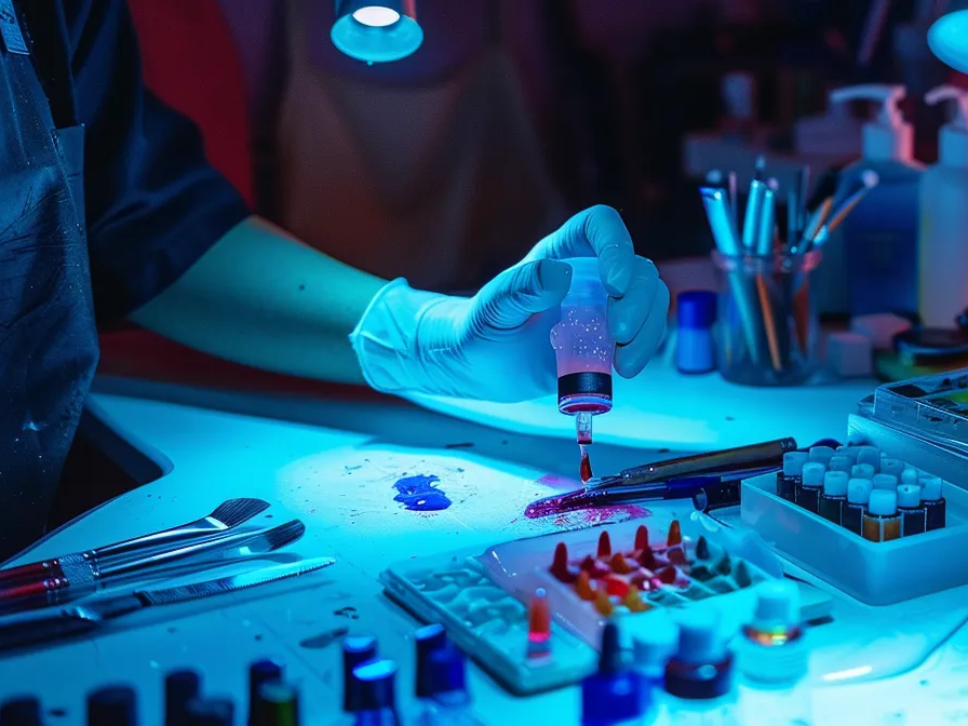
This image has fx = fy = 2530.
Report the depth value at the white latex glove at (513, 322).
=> 1.32 m
